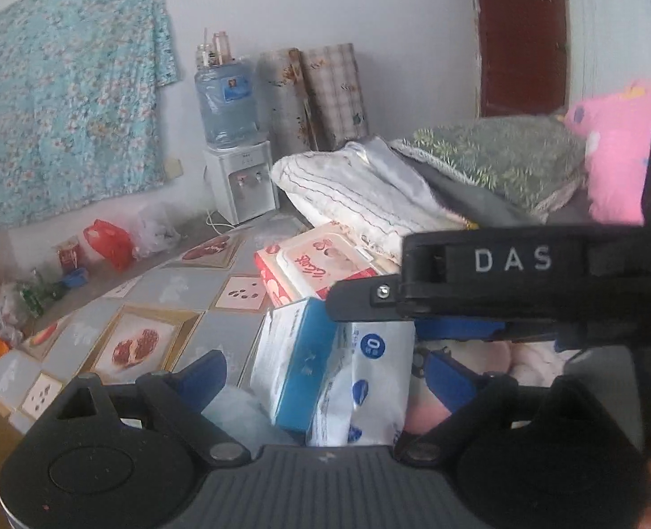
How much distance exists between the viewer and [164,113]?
132.6 centimetres

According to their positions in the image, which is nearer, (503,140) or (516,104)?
(503,140)

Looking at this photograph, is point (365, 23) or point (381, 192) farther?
point (365, 23)

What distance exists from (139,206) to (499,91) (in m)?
2.569

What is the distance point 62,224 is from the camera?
1245 mm

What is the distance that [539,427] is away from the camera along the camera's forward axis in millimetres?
59

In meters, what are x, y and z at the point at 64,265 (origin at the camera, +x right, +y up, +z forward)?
(-1.306, 0.011, 1.309)

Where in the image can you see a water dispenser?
(242,181)

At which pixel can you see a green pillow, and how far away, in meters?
[502, 155], 0.466 meters

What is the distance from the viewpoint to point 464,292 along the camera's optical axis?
0.093 m

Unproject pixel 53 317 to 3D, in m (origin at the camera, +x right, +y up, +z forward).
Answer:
(-1.200, -0.218, 1.110)

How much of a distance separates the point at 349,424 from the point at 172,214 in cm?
165.0

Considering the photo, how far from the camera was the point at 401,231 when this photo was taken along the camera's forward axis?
0.317m

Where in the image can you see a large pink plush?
(623, 159)

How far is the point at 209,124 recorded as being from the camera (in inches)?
52.39

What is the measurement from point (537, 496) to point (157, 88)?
168.9cm

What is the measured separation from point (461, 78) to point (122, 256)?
248.2 cm

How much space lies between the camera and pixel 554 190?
0.423m

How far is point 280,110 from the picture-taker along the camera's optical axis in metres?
1.494
